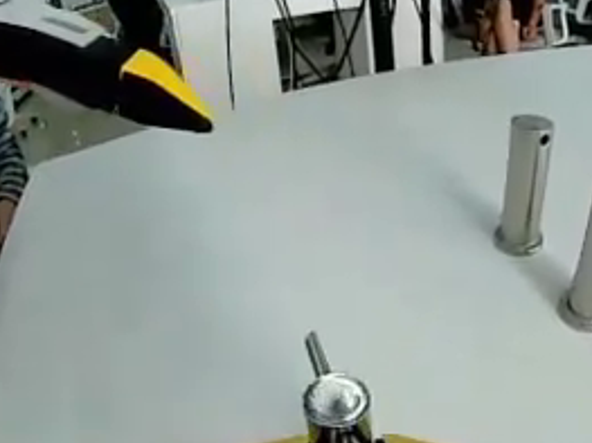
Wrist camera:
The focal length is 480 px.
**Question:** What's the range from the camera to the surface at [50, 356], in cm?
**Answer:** 19.4

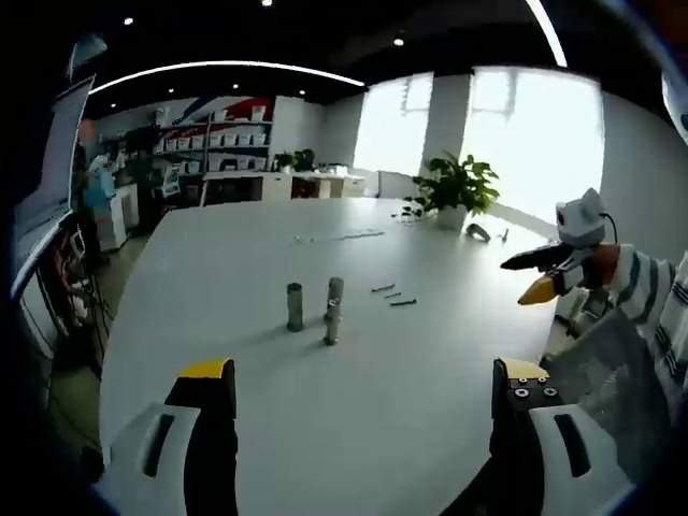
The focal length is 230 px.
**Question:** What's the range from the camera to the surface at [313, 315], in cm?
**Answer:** 31.3

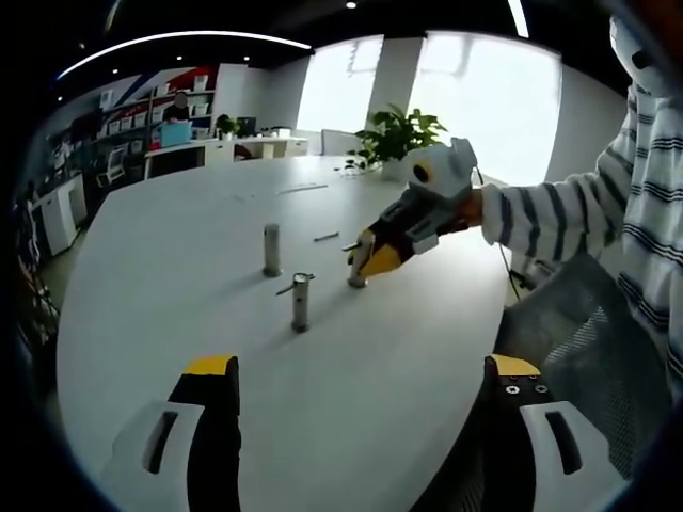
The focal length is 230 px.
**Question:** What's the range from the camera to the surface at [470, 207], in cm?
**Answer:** 26.0

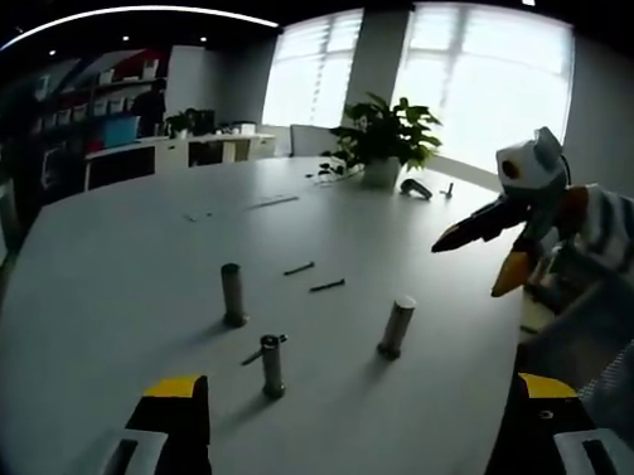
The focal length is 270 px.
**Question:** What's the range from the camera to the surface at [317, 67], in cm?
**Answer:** 317.8

